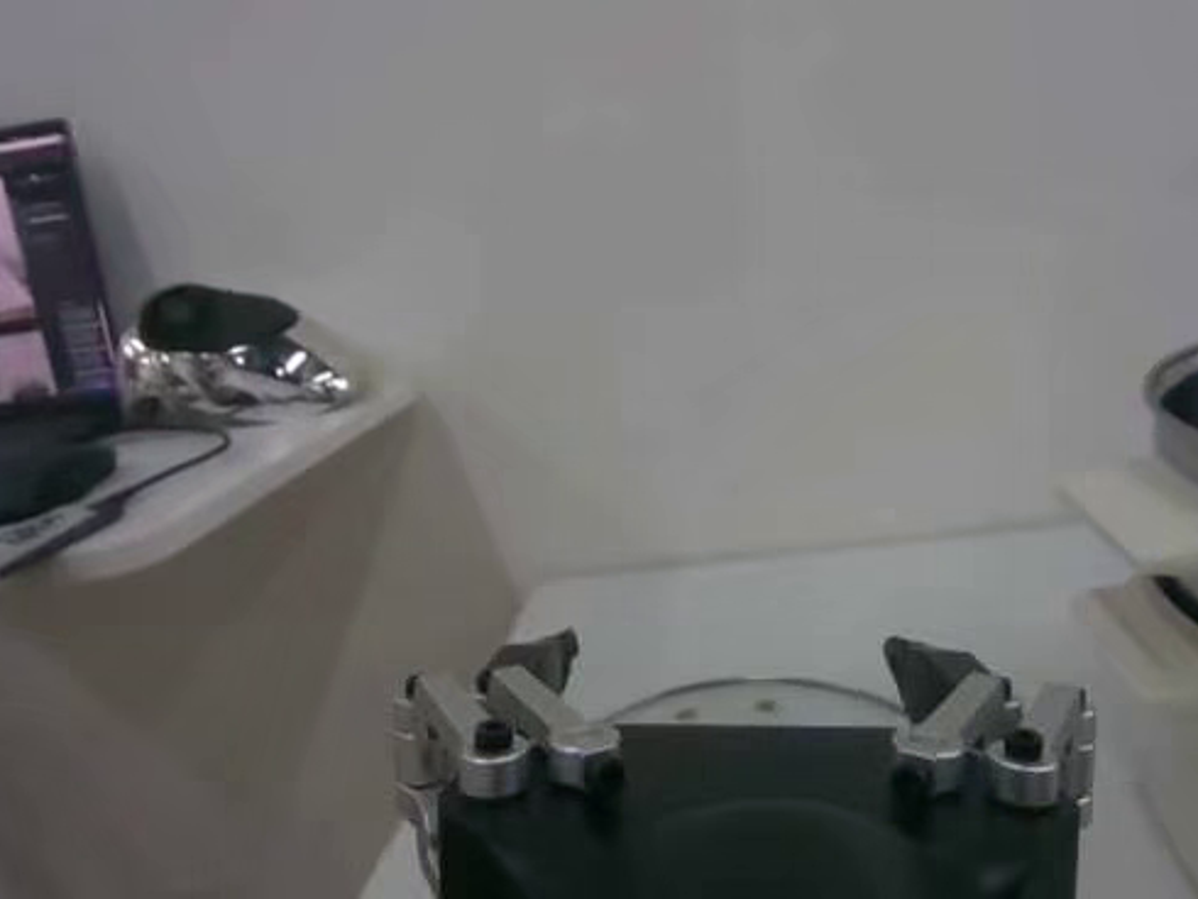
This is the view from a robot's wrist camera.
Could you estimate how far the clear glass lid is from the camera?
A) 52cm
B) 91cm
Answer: A) 52cm
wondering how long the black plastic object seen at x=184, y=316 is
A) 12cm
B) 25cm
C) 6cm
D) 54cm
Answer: A) 12cm
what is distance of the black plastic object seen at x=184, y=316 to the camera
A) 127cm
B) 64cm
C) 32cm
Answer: B) 64cm
